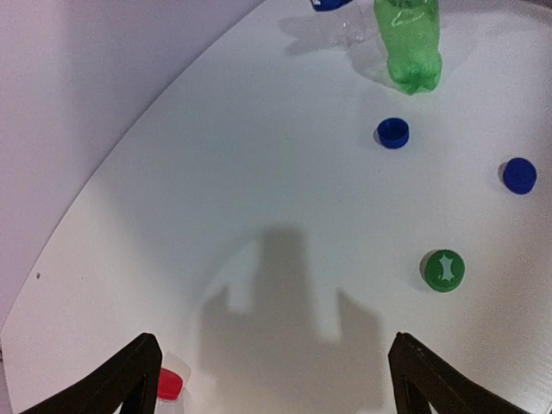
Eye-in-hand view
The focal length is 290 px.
Which one is more in the foreground, the surface at 403,395 or the surface at 242,96? Reply in plain English.

It's the surface at 403,395.

Determine whether the surface at 107,321 is positioned at a distance of less than 0.2 m from the camera.

no

what is distance of the surface at 444,328 to the camera
In m, please. Roughly is fine. Reply in plain English.

0.17 m or so.

In terms of distance to the camera, which is greater: the surface at 393,306 or the surface at 411,111? Reply in plain English.

The surface at 411,111 is more distant.

